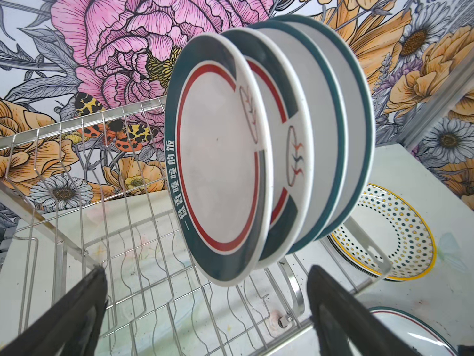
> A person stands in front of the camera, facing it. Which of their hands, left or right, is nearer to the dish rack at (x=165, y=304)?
right
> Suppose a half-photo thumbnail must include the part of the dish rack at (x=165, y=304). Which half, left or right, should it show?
left
